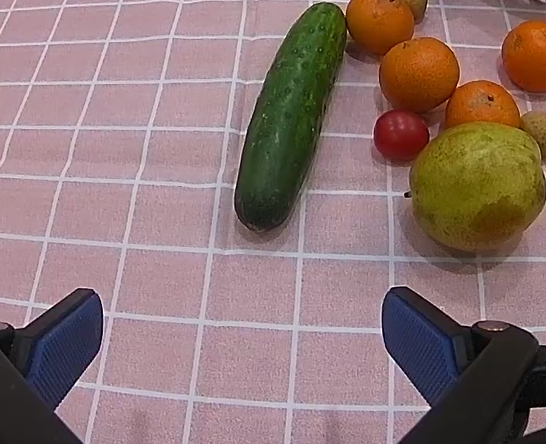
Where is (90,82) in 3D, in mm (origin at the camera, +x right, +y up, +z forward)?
(-121, 91, 371)

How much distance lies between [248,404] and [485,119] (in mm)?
189

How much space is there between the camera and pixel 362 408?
0.875 feet

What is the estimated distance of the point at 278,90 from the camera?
31.3 cm

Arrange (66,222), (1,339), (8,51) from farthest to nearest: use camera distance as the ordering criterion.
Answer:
(8,51), (66,222), (1,339)

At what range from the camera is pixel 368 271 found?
299 millimetres

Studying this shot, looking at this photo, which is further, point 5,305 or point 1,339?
point 5,305

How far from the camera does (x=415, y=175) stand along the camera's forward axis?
0.280 m

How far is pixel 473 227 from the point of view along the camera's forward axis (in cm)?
26.2

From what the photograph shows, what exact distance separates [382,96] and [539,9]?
155 mm

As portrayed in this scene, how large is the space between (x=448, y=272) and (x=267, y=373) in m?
0.105

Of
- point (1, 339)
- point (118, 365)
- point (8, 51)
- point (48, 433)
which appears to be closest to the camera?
point (48, 433)

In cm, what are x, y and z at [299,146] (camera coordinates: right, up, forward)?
(1.4, 3.8, 30.1)

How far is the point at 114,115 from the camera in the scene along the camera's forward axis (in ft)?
1.165

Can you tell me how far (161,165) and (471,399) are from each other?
279 mm

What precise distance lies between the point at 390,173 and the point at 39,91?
235mm

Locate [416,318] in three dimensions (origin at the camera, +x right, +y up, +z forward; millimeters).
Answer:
(31, -22, 126)

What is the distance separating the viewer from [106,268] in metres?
0.306

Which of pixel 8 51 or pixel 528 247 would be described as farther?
pixel 8 51

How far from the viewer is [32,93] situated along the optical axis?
1.210ft

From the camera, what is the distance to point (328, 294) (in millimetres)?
294

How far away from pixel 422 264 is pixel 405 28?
5.87 inches

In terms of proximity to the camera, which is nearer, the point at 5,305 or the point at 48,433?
the point at 48,433
